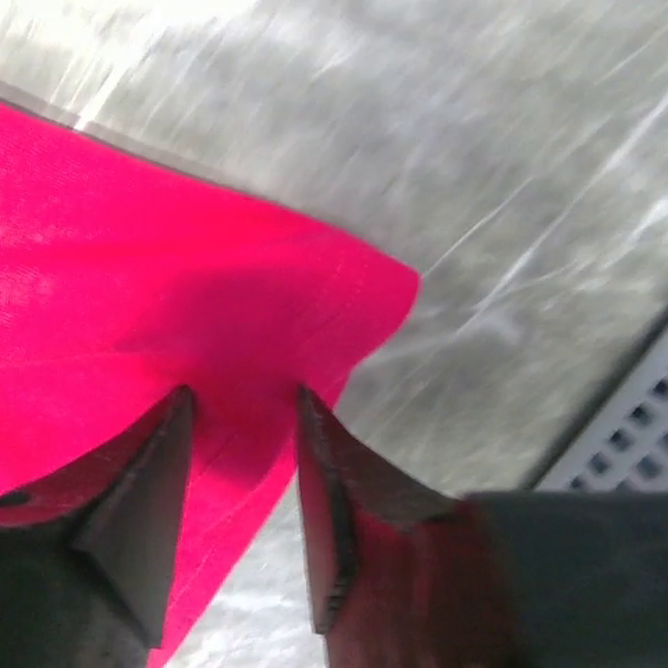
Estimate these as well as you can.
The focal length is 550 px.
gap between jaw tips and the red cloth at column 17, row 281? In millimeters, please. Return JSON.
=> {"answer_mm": 64}
